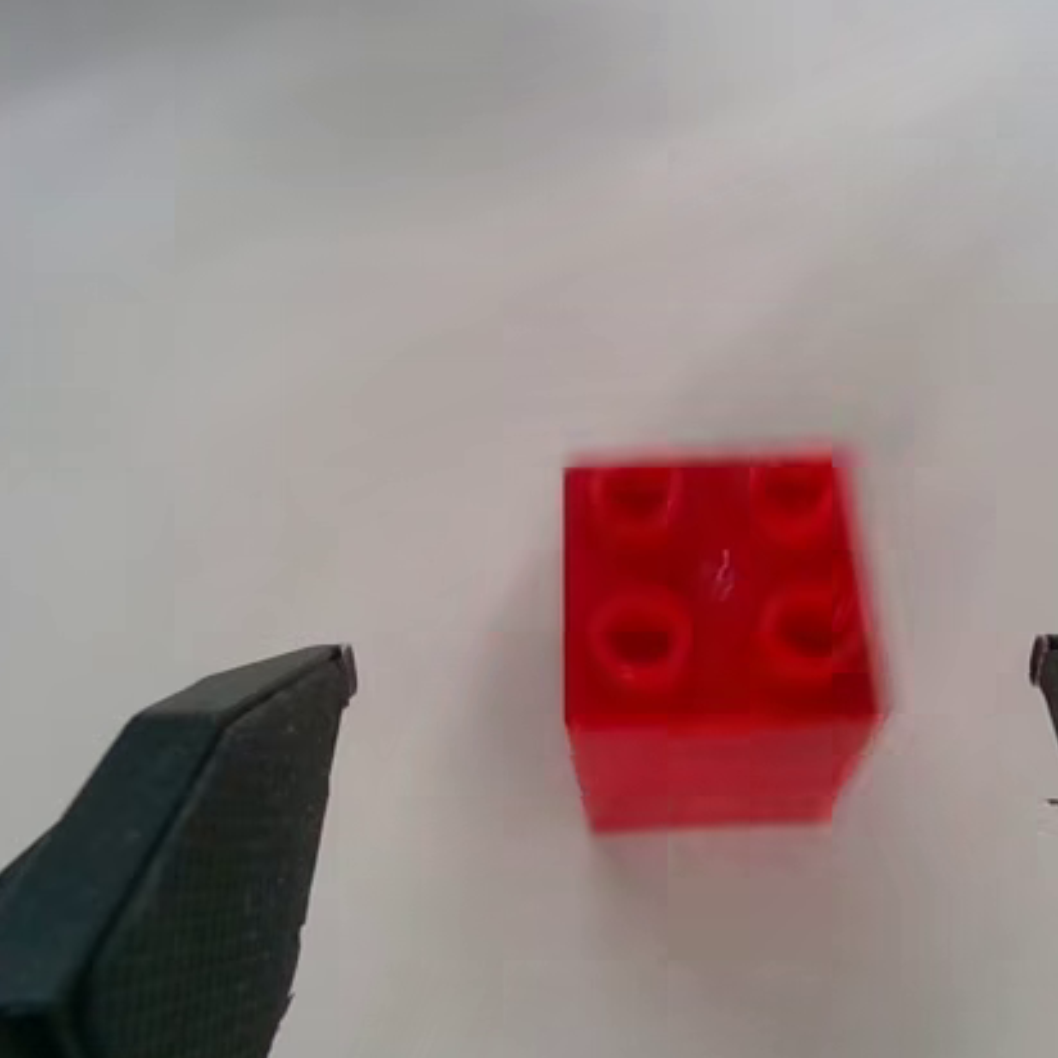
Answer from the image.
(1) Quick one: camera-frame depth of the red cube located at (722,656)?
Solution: 10.9 centimeters.
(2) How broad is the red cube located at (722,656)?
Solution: 3.3 centimeters.
